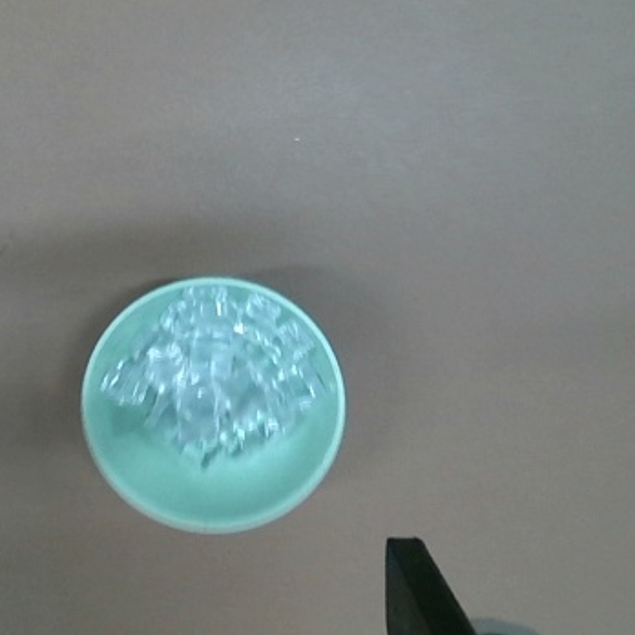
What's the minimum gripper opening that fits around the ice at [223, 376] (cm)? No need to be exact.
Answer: 9 cm
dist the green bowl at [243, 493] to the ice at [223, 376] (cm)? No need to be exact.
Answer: 7 cm
